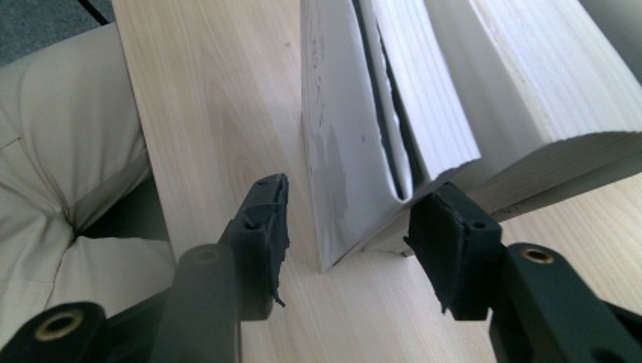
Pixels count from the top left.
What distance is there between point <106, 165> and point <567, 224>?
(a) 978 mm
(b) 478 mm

(b)

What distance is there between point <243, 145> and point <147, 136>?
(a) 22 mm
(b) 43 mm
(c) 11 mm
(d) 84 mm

(d)

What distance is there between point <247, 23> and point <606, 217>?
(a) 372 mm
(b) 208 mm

(a)

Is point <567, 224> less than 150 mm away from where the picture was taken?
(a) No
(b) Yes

(a)

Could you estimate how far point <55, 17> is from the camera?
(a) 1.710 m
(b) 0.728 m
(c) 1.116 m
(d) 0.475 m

(c)

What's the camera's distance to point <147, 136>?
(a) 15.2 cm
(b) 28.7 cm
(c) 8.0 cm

(b)

